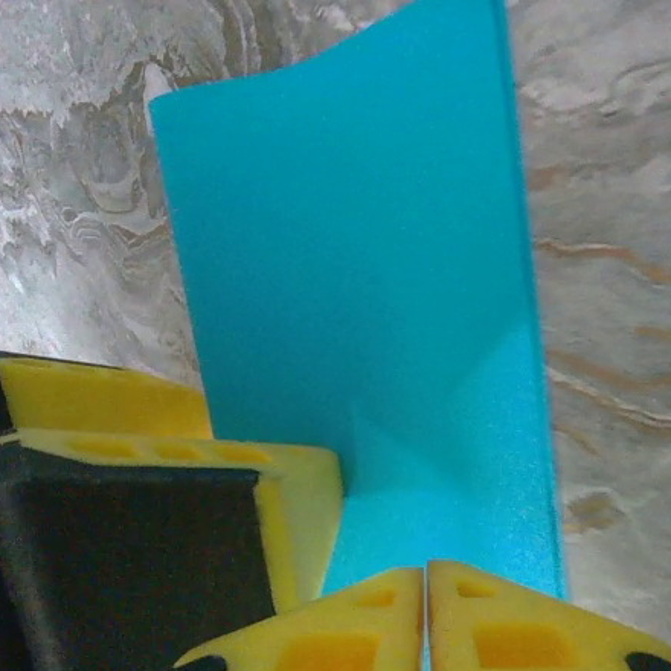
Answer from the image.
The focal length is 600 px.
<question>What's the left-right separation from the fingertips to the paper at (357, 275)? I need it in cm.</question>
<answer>1.3 cm to the left.</answer>
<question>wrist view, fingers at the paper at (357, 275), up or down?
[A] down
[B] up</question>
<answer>B</answer>
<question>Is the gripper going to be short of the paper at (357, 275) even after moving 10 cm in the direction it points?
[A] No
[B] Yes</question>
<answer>A</answer>
